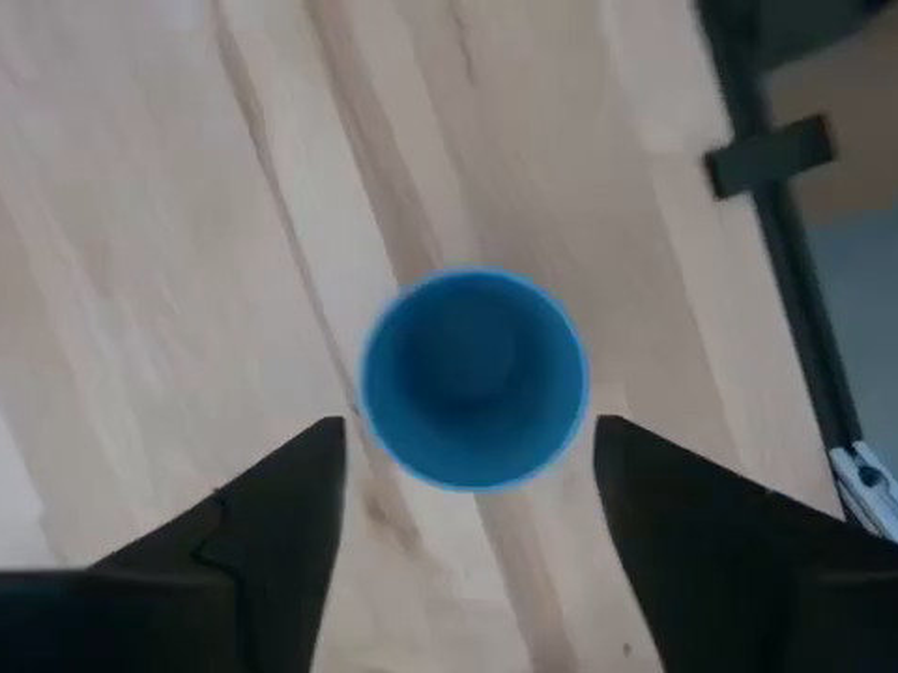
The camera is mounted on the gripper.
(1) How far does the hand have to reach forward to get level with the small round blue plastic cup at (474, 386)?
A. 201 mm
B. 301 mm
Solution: A. 201 mm
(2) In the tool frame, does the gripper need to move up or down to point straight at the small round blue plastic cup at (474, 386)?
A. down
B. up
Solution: A. down
